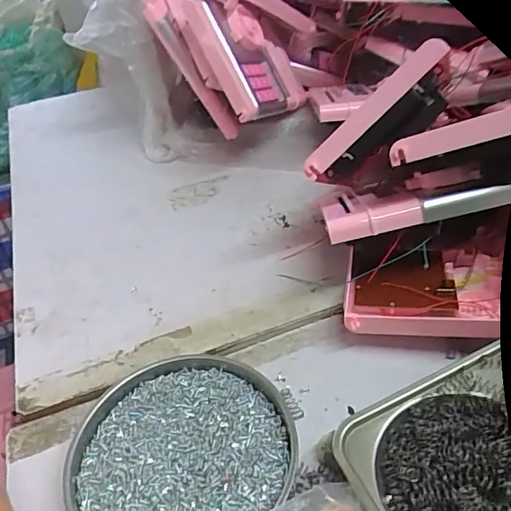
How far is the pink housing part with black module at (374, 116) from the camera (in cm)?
38.0
